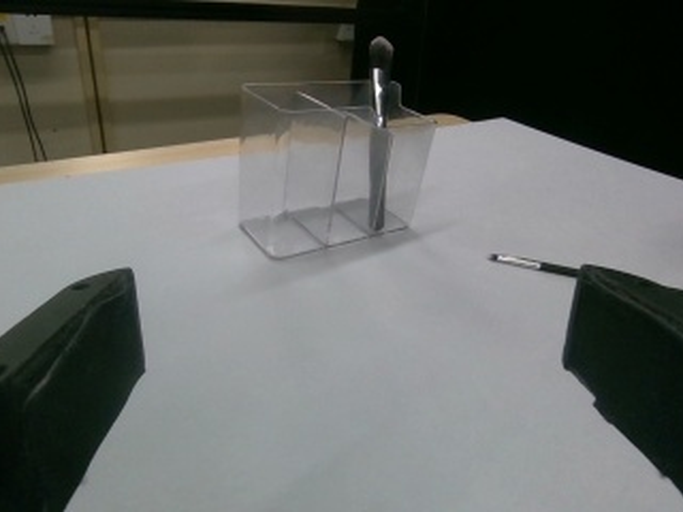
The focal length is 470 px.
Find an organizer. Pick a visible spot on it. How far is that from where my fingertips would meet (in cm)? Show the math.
Where the fingertips would meet: at (347, 286), depth ≈ 11.4 cm
Organizer: at (331, 169), depth ≈ 29.2 cm
Forward = object depth − fingertip depth = 29.2 − 11.4 = 17.8 cm
Right of the fingertips ≈ 0.5 cm
Down from the fingertips ≈ -6.2 cm
Straight-line distance = √(forward² + right² + down²) = √(17.8² + 0.5² + (-6.2)²) = 18.9 cm
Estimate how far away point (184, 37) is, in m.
1.42
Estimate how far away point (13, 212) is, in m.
0.33
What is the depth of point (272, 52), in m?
1.61
